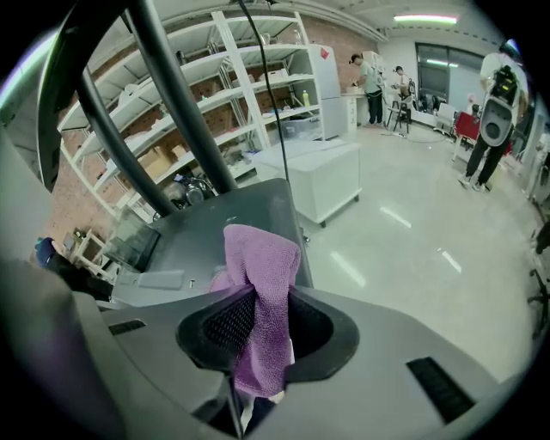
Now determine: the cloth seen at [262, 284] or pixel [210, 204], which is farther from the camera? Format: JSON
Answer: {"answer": "pixel [210, 204]"}
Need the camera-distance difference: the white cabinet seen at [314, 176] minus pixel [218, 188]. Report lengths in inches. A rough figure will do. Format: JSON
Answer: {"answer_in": 15}
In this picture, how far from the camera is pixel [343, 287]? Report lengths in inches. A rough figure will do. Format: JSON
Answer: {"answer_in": 23}
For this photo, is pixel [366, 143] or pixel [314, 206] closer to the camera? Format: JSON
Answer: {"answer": "pixel [314, 206]"}
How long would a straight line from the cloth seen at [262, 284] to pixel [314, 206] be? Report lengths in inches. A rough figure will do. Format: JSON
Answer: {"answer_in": 29}
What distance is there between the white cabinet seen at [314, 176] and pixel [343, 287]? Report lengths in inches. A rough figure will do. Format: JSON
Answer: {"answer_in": 24}
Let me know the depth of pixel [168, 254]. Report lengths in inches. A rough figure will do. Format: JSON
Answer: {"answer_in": 8}
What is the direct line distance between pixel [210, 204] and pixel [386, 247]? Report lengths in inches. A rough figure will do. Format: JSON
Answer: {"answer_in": 37}
